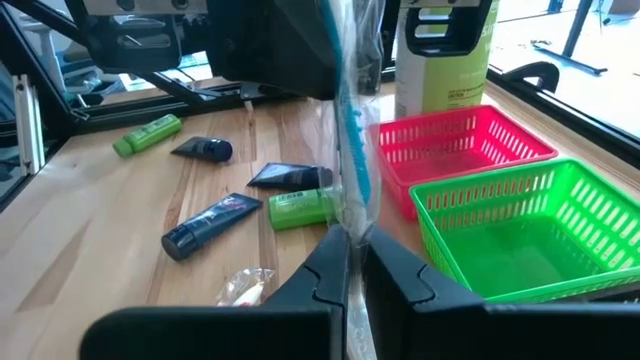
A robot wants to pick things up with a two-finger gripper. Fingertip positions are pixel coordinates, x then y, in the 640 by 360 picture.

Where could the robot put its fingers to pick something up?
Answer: [[193, 209], [233, 244]]

